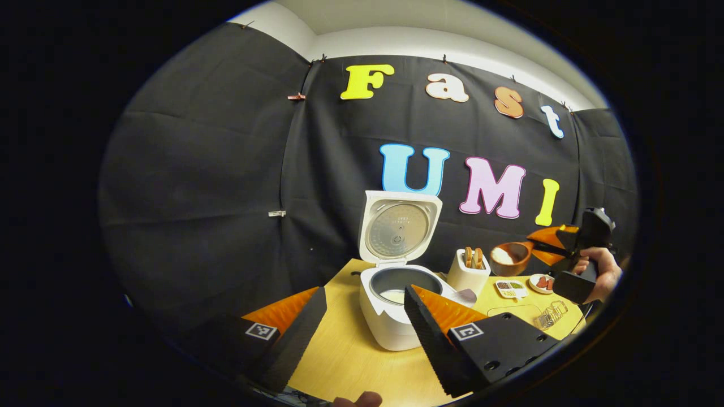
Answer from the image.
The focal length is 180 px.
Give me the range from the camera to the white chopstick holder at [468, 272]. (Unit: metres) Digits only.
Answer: 0.487
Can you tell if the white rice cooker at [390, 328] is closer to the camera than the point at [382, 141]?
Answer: yes
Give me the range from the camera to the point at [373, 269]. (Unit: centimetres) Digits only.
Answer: 51.9
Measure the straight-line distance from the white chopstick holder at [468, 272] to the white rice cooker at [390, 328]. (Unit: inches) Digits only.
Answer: 14.4
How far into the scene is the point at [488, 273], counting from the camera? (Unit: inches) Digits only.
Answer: 18.3
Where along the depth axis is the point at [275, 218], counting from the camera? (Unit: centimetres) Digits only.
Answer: 85.7
